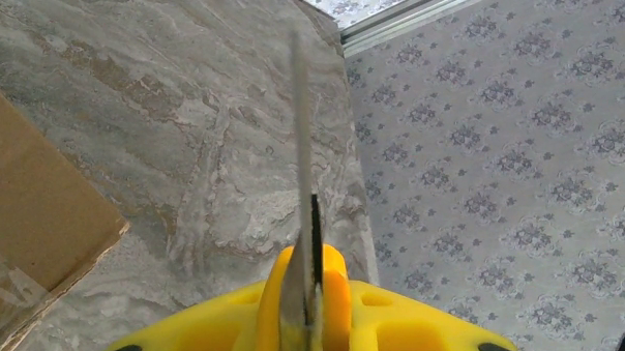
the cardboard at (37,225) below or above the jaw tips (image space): above
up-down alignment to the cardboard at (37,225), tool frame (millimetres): 21 down
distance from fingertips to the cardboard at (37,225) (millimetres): 117
